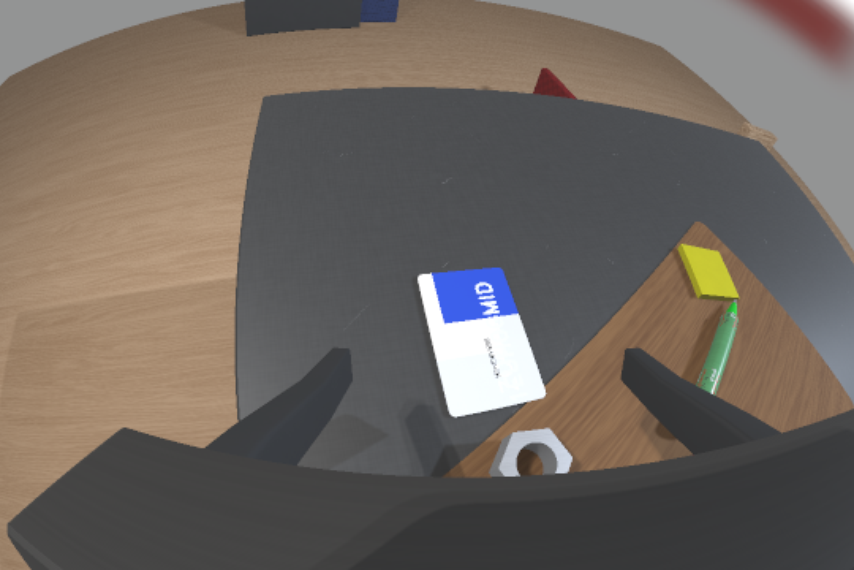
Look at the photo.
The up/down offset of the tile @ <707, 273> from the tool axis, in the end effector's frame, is 1.3 cm up.
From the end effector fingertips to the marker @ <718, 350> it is 18.5 cm.
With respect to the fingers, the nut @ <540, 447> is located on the right.
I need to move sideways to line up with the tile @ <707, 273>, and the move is 19.7 cm to the right.
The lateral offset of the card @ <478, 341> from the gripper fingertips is 0.1 cm to the left.
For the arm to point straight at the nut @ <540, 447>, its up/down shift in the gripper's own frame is 5.1 cm down.
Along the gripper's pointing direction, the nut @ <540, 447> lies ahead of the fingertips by 1.8 cm.
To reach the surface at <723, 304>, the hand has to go right.
